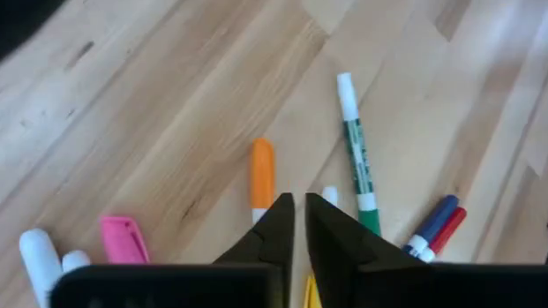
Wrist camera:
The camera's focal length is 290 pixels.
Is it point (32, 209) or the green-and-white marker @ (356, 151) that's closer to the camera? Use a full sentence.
The nearer to the camera, of point (32, 209) and the green-and-white marker @ (356, 151), is point (32, 209).
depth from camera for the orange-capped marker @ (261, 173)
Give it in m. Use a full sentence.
The camera is separated from the orange-capped marker @ (261, 173) by 0.159 m.
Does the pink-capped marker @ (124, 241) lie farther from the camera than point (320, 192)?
No
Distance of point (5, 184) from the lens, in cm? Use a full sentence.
Point (5, 184) appears at a camera distance of 12.0 cm.
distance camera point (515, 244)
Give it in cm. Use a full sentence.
The estimated depth of point (515, 244) from the camera is 26.3 cm.
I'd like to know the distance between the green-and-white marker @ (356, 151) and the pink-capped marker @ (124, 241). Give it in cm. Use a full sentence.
The green-and-white marker @ (356, 151) and the pink-capped marker @ (124, 241) are 13.8 cm apart.
